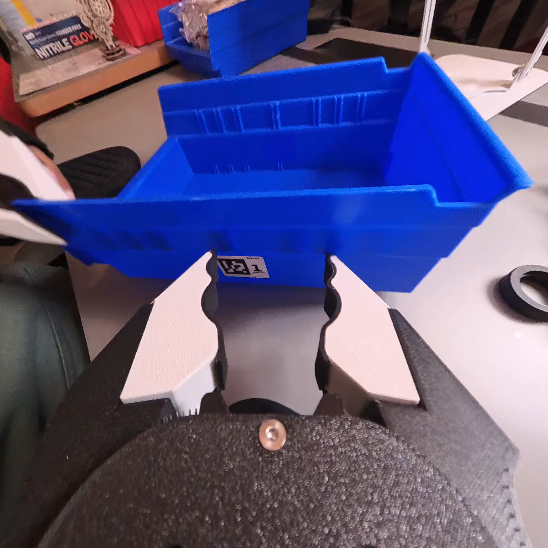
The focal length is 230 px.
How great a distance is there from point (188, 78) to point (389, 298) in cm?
67.7

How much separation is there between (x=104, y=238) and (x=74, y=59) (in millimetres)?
861

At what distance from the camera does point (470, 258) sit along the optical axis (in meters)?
0.21

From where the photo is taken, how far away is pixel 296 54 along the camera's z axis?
532mm

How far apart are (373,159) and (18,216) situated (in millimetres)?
319

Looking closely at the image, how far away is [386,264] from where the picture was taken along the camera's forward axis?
148 mm

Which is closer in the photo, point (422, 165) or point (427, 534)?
point (427, 534)

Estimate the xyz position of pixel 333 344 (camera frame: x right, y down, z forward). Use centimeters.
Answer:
(2.0, 2.3, 7.5)

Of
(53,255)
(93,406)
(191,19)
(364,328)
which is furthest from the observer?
(191,19)

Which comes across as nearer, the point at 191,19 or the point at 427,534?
the point at 427,534

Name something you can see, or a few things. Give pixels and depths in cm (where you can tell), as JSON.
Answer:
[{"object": "red bin", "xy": [133, 20], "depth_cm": 57.0}, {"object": "glove box", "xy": [56, 38], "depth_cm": 69.2}, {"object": "black ring", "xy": [525, 290]}, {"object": "black chair armrest", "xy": [100, 172], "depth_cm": 34.2}]

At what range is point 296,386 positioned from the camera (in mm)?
173

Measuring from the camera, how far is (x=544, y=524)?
12.1cm

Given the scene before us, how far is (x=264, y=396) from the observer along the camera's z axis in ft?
0.57

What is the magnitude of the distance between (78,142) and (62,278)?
0.35 meters

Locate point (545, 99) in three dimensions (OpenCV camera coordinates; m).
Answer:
(0.367, -0.235, 0.310)

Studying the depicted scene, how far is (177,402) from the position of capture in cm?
6.2

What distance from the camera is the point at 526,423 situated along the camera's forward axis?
0.14m
